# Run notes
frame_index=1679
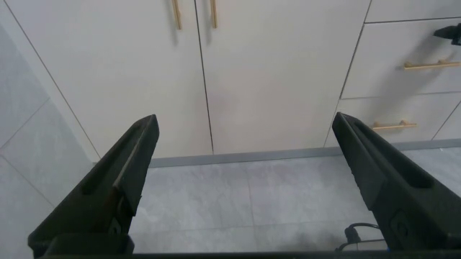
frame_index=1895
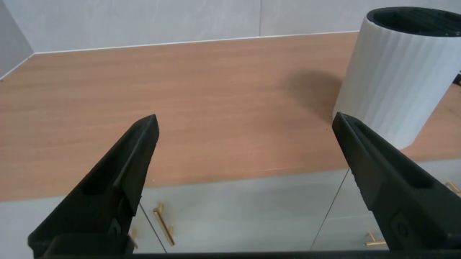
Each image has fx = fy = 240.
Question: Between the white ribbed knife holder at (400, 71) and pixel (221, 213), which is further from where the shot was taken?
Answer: Pixel (221, 213)

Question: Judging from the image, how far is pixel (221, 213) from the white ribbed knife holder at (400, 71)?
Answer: 15.5 inches

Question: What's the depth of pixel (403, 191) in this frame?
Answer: 3.0 inches

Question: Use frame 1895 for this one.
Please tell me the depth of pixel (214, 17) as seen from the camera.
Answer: 30.3 inches

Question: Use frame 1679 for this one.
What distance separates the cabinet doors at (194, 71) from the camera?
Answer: 24.9 inches

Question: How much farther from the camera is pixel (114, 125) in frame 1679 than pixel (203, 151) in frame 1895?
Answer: 11.8 inches

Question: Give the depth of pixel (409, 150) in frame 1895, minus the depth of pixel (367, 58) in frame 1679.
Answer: -9.1 inches

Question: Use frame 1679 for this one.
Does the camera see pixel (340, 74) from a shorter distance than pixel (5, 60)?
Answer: No

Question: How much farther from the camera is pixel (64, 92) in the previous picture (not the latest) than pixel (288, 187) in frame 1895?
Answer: 7.4 inches

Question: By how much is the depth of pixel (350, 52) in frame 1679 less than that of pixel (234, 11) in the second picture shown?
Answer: 5.1 inches

